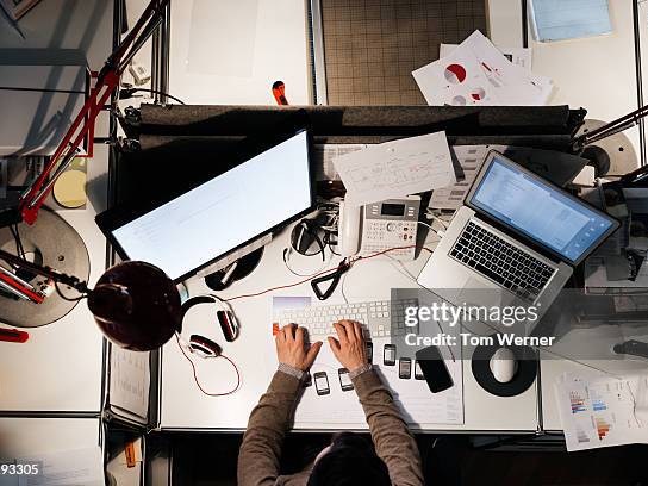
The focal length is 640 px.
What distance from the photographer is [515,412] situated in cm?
159

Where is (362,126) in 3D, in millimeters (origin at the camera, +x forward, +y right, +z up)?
(1384, 84, 251)

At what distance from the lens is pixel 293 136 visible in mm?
1279

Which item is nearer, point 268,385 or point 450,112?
point 450,112

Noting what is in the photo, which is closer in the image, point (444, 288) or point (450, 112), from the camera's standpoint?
point (450, 112)

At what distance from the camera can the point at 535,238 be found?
60.1 inches

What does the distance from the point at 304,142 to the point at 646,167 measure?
795 millimetres

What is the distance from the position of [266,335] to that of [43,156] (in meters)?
0.67

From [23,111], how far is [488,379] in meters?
1.23

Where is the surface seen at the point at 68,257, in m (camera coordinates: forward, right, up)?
(1.32, -0.53, -0.03)

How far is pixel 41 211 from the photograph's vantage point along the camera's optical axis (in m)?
1.35

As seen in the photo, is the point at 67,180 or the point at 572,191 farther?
the point at 572,191

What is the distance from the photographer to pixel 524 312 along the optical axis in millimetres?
1608

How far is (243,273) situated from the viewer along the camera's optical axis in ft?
5.43

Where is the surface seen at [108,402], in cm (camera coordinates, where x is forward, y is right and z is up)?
(122, -41, -30)

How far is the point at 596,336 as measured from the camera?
1629mm

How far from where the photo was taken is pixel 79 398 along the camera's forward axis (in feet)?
4.08

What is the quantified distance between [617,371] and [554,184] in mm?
548

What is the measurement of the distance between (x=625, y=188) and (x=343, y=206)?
2.29 feet

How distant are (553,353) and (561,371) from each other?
0.05m

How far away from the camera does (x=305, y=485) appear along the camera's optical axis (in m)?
1.48
